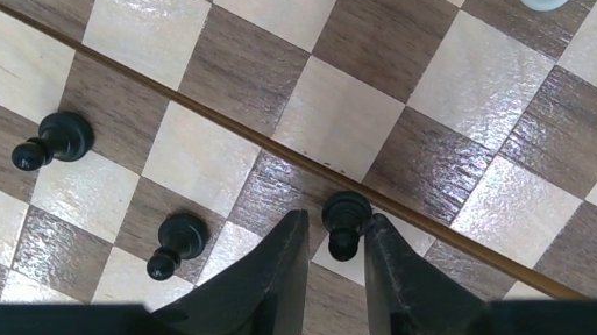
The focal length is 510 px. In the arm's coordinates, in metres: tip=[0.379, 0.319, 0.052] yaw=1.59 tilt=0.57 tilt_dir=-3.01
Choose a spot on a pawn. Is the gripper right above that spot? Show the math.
Pawn: at (346, 211)
Where the gripper would land: (332, 219)
Error right in the picture ≈ 0.004 m
Error up in the picture ≈ 0.002 m
Picture right, in the arm's axes = (cos(yaw), sin(yaw)) = (cos(1.59), sin(1.59)) = (-0.019, 1.000)
Picture up, in the arm's axes = (-sin(yaw), cos(yaw)) = (-1.000, -0.019)
Move = error right · picture right + error up · picture up = 0.004 · (-0.019, 1.000) + 0.002 · (-1.000, -0.019) = (-0.002, 0.004) m
Target = tip + move = (0.379, 0.319) + (-0.002, 0.004) = (0.377, 0.323) m
Length of the move = √((-0.002)² + 0.004²) = 0.004 m
Lined up (within 0.02 m)? 0.004 < 0.02, so yes
